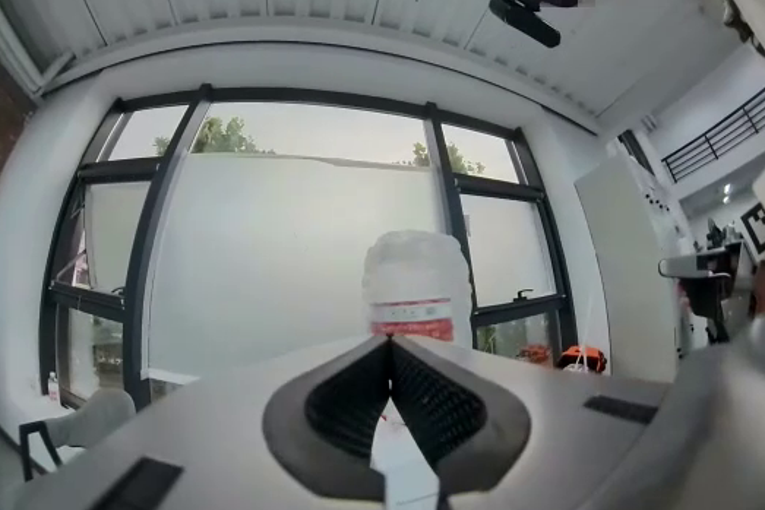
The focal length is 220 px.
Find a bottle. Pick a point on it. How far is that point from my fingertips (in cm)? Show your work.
Where the fingertips would meet: pixel (397, 329), depth: about 11.0 cm
Bottle: pixel (416, 282), depth: about 46.2 cm
Ahead = object depth - fingertip depth = 46.2 - 11.0 = 35.2 cm
Right of the fingertips: about 6.4 cm
Down from the fingertips: about 6.3 cm
Total distance = sqrt(ahead^2 + right^2 + down^2) = sqrt(35.2^2 + 6.4^2 + 6.3^2) = 36.3 cm
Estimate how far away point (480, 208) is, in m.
1.326
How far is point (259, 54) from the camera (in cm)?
105.4
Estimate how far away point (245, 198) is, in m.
1.064
